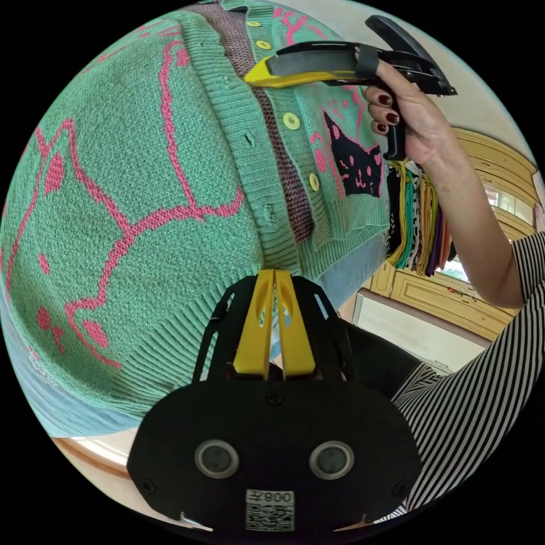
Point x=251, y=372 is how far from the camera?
approx. 2.4 inches
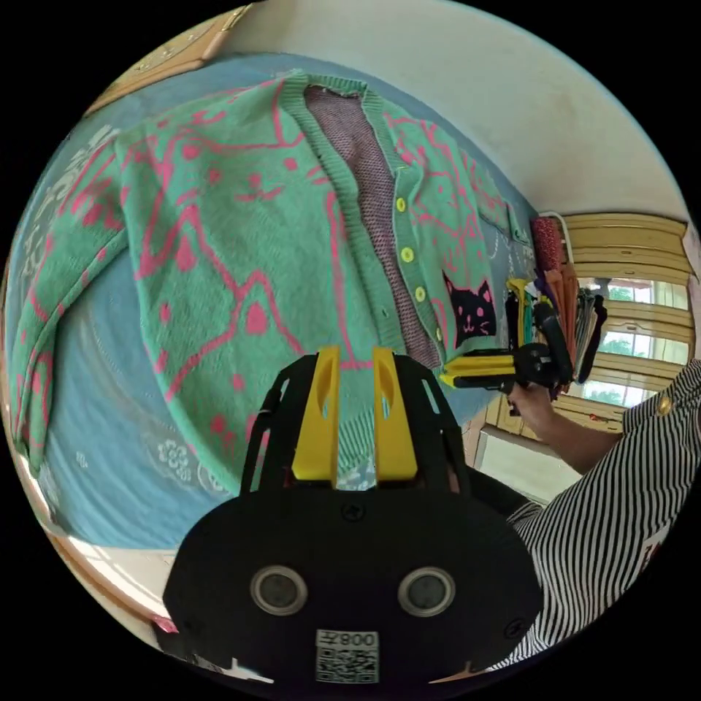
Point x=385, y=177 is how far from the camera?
approx. 9.8 inches
